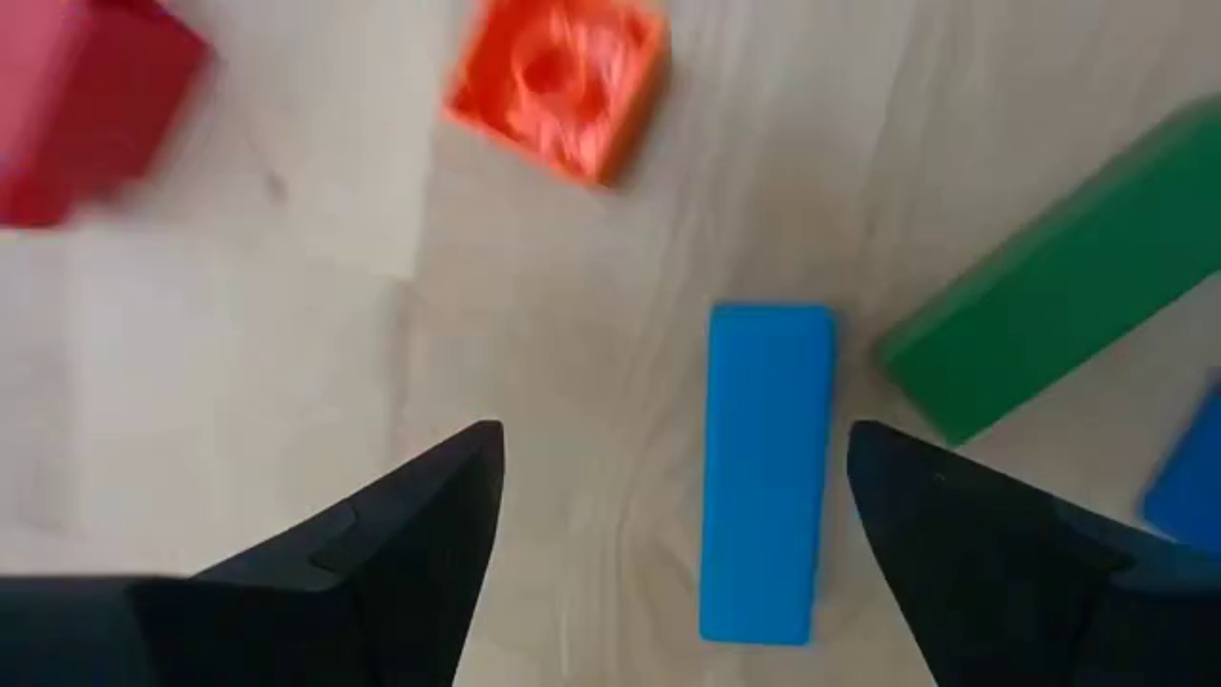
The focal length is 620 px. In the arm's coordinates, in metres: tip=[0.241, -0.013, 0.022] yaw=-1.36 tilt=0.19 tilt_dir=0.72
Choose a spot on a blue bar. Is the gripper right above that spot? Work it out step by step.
Blue bar: pixel (767, 468)
Spot straight below the gripper: (674, 404)
Error right in the image ≈ 0.020 m
Error up in the image ≈ -0.008 m
Image right, in the arm's axes = (cos(yaw), sin(yaw)) = (cos(-1.36), sin(-1.36)) = (0.209, -0.978)
Image up, in the arm's axes = (-sin(yaw), cos(yaw)) = (0.978, 0.209)
Move = error right * image right + error up * image up = 0.020 * (0.209, -0.978) + (-0.008) * (0.978, 0.209) = (-0.004, -0.021) m
Target = tip + move = (0.241, -0.013) + (-0.004, -0.021) = (0.237, -0.034) m
Distance to move = sqrt((-0.004)^2 + (-0.021)^2) = 0.021 m
Lined up (within 0.02 m)? 0.021 >= 0.02, so no
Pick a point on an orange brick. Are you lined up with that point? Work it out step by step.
Orange brick: pixel (556, 77)
Spot straight below the gripper: (674, 404)
Error right in the image ≈ -0.021 m
Error up in the image ≈ 0.067 m
Image right, in the arm's axes = (cos(yaw), sin(yaw)) = (cos(-1.36), sin(-1.36)) = (0.209, -0.978)
Image up, in the arm's axes = (-sin(yaw), cos(yaw)) = (0.978, 0.209)
Move = error right * image right + error up * image up = -0.021 * (0.209, -0.978) + 0.067 * (0.978, 0.209) = (0.061, 0.035) m
Target = tip + move = (0.241, -0.013) + (0.061, 0.035) = (0.302, 0.022) m
Distance to move = sqrt(0.061^2 + 0.035^2) = 0.070 m
Lined up (within 0.02 m)? 0.070 >= 0.02, so no
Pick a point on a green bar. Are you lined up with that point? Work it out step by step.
Green bar: pixel (1050, 287)
Spot straight below the gripper: (674, 404)
Error right in the image ≈ 0.071 m
Error up in the image ≈ 0.029 m
Image right, in the arm's axes = (cos(yaw), sin(yaw)) = (cos(-1.36), sin(-1.36)) = (0.209, -0.978)
Image up, in the arm's axes = (-sin(yaw), cos(yaw)) = (0.978, 0.209)
Move = error right * image right + error up * image up = 0.071 * (0.209, -0.978) + 0.029 * (0.978, 0.209) = (0.043, -0.063) m
Target = tip + move = (0.241, -0.013) + (0.043, -0.063) = (0.284, -0.076) m
Distance to move = sqrt(0.043^2 + (-0.063)^2) = 0.076 m
Lined up (within 0.02 m)? 0.076 >= 0.02, so no
